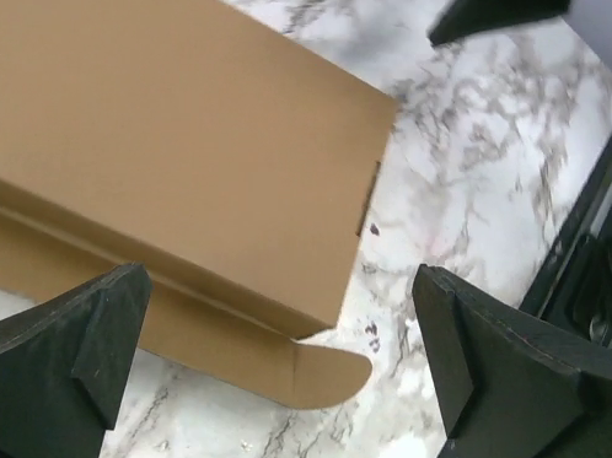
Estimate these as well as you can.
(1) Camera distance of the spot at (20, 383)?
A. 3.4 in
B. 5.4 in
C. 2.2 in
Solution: A.
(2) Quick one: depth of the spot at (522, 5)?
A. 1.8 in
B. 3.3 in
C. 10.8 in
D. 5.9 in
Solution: C.
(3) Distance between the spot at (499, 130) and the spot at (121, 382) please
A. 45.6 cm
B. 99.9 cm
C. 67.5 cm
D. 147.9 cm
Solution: A.
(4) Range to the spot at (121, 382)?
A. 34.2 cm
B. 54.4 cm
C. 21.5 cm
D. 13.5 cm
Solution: D.
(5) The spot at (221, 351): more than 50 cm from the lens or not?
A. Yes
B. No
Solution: B.
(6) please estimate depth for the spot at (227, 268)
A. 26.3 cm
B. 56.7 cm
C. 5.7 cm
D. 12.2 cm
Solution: A.
